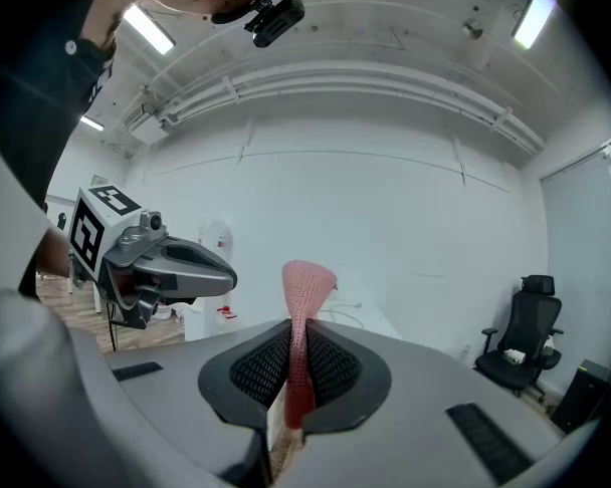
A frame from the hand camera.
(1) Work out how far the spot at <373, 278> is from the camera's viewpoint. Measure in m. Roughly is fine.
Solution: 1.24 meters
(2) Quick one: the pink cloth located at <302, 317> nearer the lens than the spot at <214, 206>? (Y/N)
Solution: Y
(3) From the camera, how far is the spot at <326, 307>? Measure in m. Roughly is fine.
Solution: 1.00 meters
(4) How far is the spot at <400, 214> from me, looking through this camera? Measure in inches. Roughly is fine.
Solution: 49 inches
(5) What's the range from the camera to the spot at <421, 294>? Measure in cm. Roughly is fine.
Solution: 114 centimeters
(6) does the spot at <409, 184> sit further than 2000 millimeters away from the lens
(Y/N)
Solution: N
